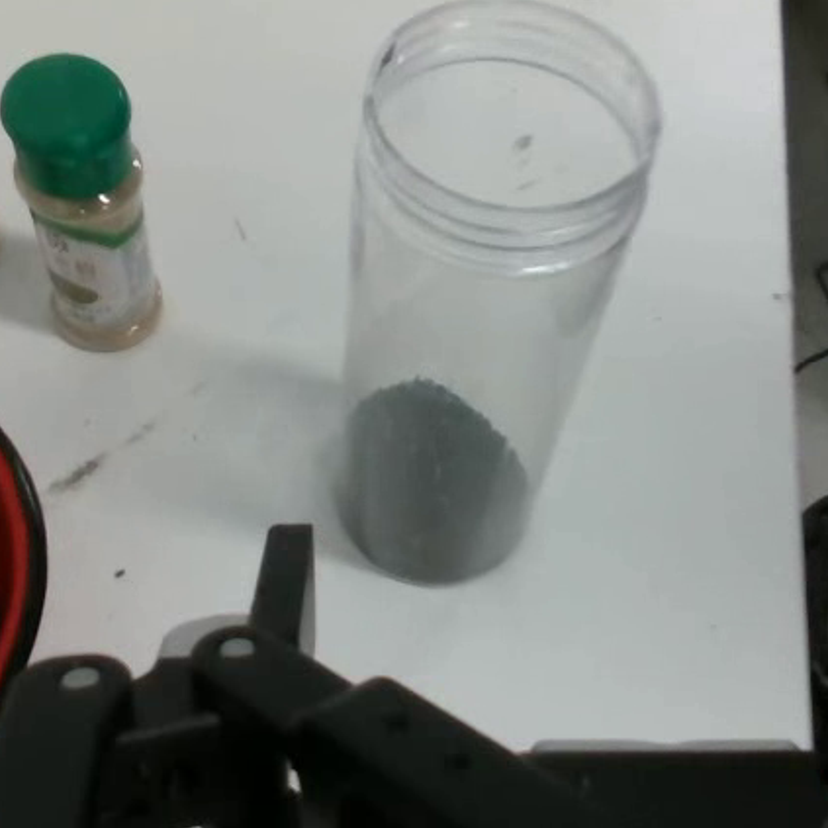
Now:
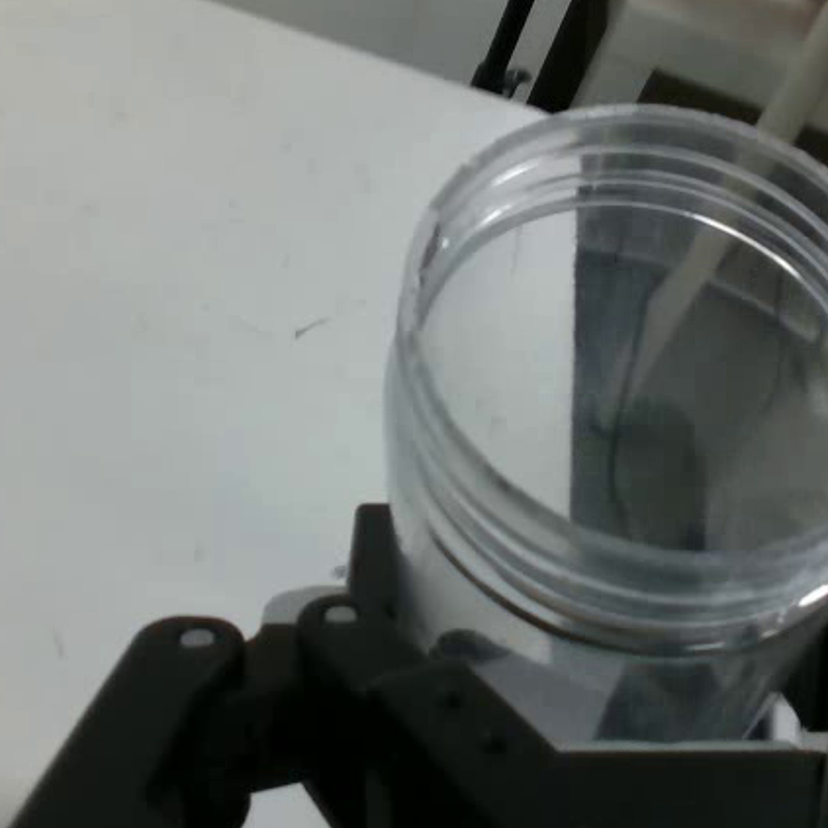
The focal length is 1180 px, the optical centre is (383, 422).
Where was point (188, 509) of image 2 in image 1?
[357, 100]
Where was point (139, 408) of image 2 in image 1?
[298, 7]
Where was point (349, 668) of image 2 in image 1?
on the gripper
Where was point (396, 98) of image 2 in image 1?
out of view
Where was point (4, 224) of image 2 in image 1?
out of view
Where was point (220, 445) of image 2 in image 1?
[385, 36]
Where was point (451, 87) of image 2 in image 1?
out of view
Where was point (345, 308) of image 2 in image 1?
out of view
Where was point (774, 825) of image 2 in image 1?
on the gripper
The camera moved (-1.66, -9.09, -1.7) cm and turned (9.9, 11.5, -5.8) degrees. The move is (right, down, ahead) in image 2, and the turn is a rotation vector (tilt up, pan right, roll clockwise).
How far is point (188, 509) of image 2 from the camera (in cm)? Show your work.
Match in image 1: (357, 100)
Lens distortion: small
Without the rotation = (357, 100) rotated by (-9.9, -11.5, 5.8) degrees = (143, 294)
Parallax in y = 294 - 509 = -215 px
Pixels from centre = 294 - 422 = -128 px
Depth = (focal length * move down - pixels from centre * move ahead) / parallax = (1180 * (-9.09) - (-128) * (-1.7)) / (-215) = (-10726.2 - 217.6) / (-215) = -10943.8 / (-215) = 50.9 cm
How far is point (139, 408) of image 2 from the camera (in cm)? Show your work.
Match in image 1: (298, 7)
Lens distortion: small
Without the rotation = (298, 7) rotated by (-9.9, -11.5, 5.8) degrees = (95, 198)
Parallax in y = 198 - 408 = -210 px
Pixels from centre = 198 - 422 = -224 px
Depth = (focal length * move down - pixels from centre * move ahead) / parallax = (1180 * (-9.09) - (-224) * (-1.7)) / (-210) = (-10726.2 - 380.8) / (-210) = -11107 / (-210) = 52.9 cm
